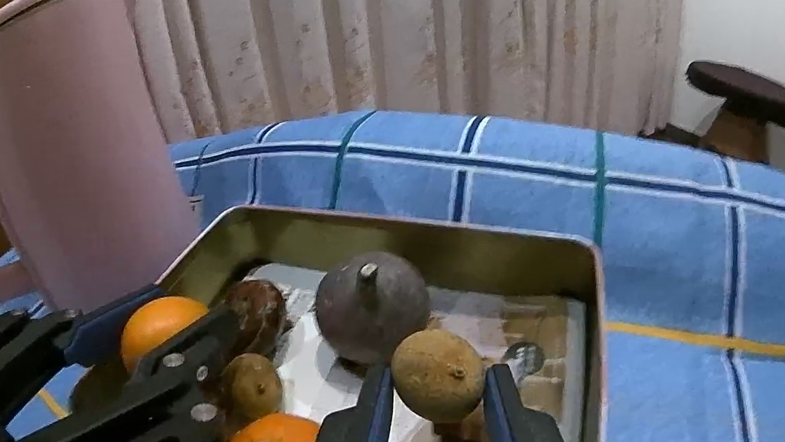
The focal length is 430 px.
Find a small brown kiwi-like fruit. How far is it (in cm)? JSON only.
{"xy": [435, 366], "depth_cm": 11.0}
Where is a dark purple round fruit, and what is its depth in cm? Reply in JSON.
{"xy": [373, 301], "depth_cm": 16.4}
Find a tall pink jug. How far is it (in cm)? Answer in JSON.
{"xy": [84, 191], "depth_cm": 17.9}
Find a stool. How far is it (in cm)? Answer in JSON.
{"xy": [759, 100], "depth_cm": 125.5}
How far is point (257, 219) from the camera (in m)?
0.23
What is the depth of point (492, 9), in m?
1.02
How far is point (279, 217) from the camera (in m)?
0.22
